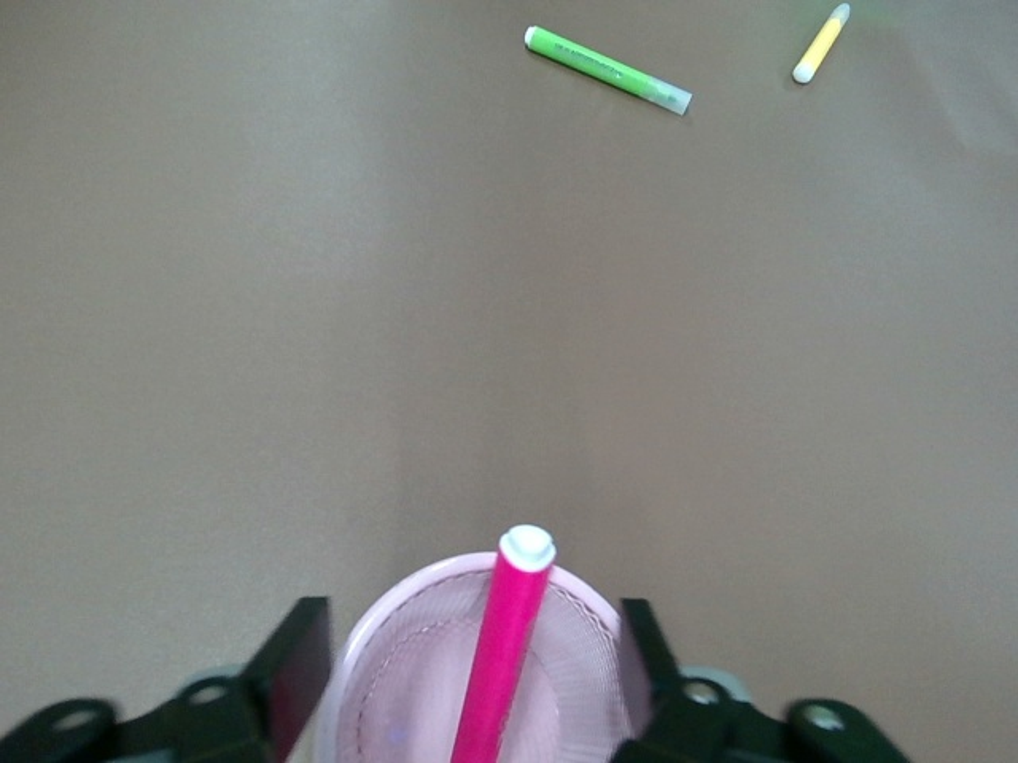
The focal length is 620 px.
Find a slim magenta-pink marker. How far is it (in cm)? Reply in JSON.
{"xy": [503, 652], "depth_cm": 18.0}
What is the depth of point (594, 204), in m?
0.389
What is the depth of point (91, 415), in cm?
27.2
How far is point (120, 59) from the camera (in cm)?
38.8
